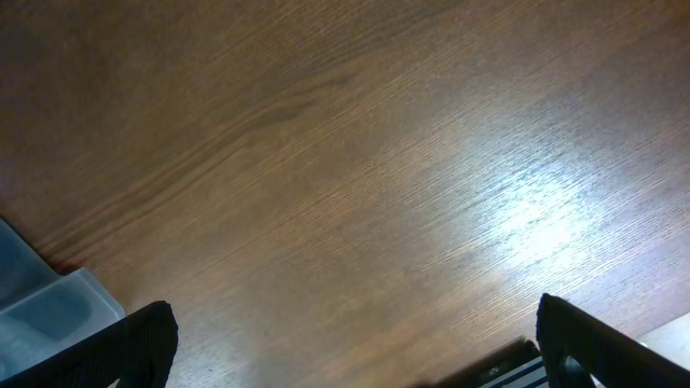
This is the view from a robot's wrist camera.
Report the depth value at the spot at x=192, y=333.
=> 34.5 cm
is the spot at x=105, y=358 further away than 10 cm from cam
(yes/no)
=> No
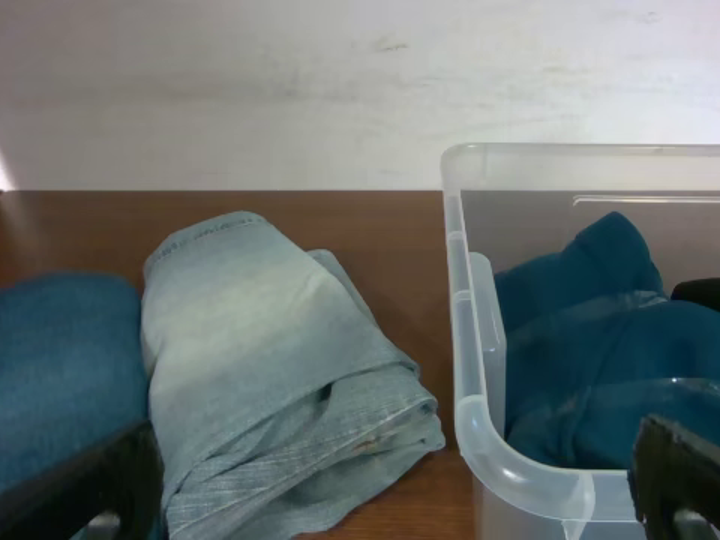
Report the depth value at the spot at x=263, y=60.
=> 56.2 cm
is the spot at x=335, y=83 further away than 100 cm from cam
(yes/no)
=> No
